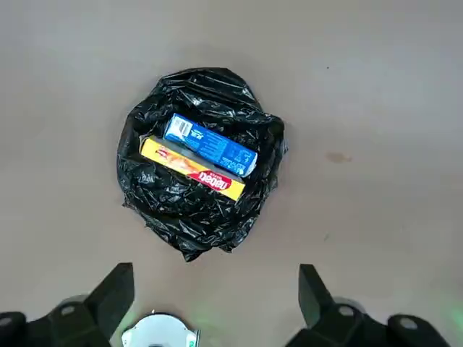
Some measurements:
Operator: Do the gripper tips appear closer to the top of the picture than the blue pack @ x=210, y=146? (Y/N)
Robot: N.
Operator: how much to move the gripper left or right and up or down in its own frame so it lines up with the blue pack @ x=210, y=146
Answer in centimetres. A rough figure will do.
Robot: left: 4 and up: 6
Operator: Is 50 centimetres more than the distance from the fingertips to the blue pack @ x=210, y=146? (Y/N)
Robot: Y.
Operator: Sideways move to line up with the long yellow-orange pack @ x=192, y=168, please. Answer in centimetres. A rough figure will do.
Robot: left: 7
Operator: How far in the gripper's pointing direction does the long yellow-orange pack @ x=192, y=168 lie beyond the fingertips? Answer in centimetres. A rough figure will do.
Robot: 36
